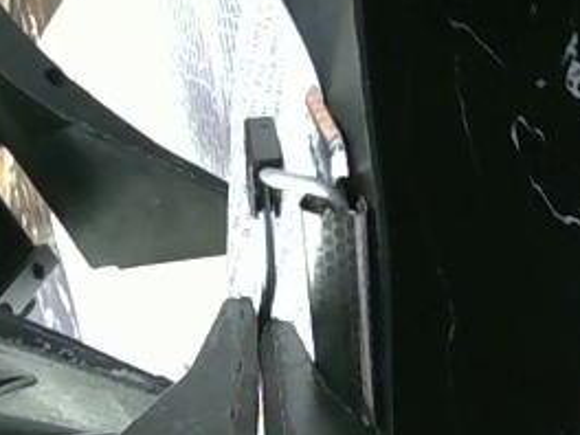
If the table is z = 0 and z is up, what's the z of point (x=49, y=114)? roughly 56 millimeters
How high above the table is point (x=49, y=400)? roughly 82 millimeters
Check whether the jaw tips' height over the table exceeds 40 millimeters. yep
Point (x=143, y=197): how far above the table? roughly 36 millimeters
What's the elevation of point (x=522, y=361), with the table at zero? roughly 0 millimeters
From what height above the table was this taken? roughly 111 millimeters
